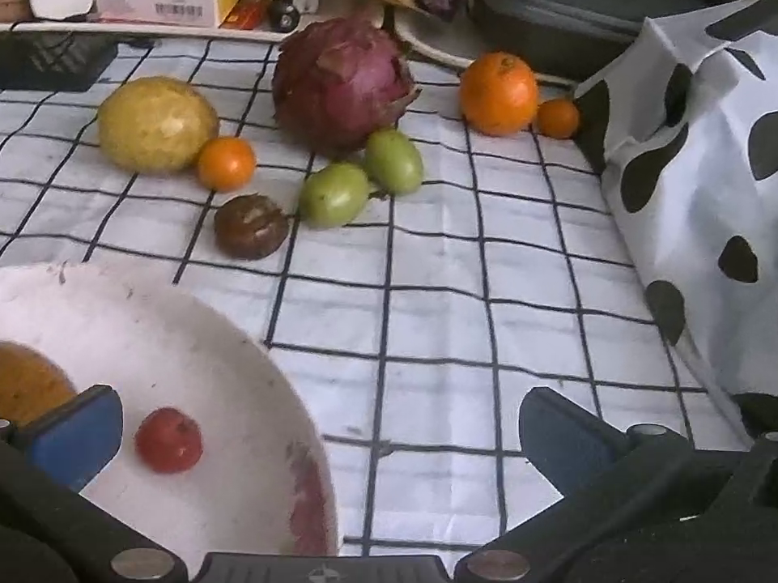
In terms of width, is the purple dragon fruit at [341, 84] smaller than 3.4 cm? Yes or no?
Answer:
no
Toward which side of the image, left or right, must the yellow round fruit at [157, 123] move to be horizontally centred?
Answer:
right
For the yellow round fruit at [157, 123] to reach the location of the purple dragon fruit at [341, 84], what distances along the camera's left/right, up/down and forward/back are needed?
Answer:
right by 9.1 cm / up by 2.2 cm / forward by 1.3 cm
